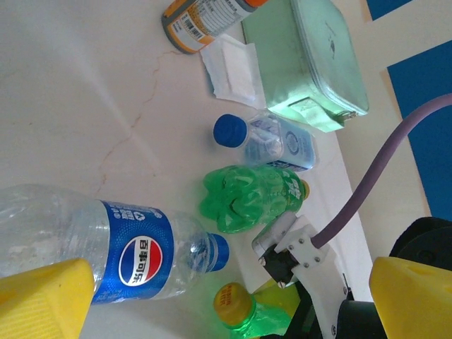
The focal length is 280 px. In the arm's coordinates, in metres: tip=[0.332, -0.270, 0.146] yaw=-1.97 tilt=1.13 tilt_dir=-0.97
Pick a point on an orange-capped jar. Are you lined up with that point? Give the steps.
Orange-capped jar: at (192, 22)
Going straight down, the gripper lands at: (119, 279)
Offset right in the image: about 0.042 m
Offset up in the image: about 0.232 m
Image right, in the arm's axes = (cos(yaw), sin(yaw)) = (cos(-1.97), sin(-1.97)) = (-0.389, -0.921)
Image up, in the arm's axes = (-sin(yaw), cos(yaw)) = (0.921, -0.389)
Move = offset right * image right + offset up * image up = 0.042 * (-0.389, -0.921) + 0.232 * (0.921, -0.389) = (0.197, -0.129) m
Goal = tip + move = (0.332, -0.270) + (0.197, -0.129) = (0.529, -0.399) m
Distance to move = sqrt(0.197^2 + (-0.129)^2) = 0.235 m
Lined up (within 0.02 m)? 0.235 >= 0.02, so no
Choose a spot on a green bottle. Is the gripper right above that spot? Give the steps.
Green bottle: at (247, 197)
Going straight down, the gripper lands at: (119, 279)
Offset right in the image: about 0.106 m
Offset up in the image: about 0.068 m
Image right, in the arm's axes = (cos(yaw), sin(yaw)) = (cos(-1.97), sin(-1.97)) = (-0.389, -0.921)
Image up, in the arm's axes = (-sin(yaw), cos(yaw)) = (0.921, -0.389)
Move = offset right * image right + offset up * image up = 0.106 * (-0.389, -0.921) + 0.068 * (0.921, -0.389) = (0.021, -0.124) m
Goal = tip + move = (0.332, -0.270) + (0.021, -0.124) = (0.353, -0.394) m
Distance to move = sqrt(0.021^2 + (-0.124)^2) = 0.126 m
Lined up (within 0.02 m)? 0.126 >= 0.02, so no
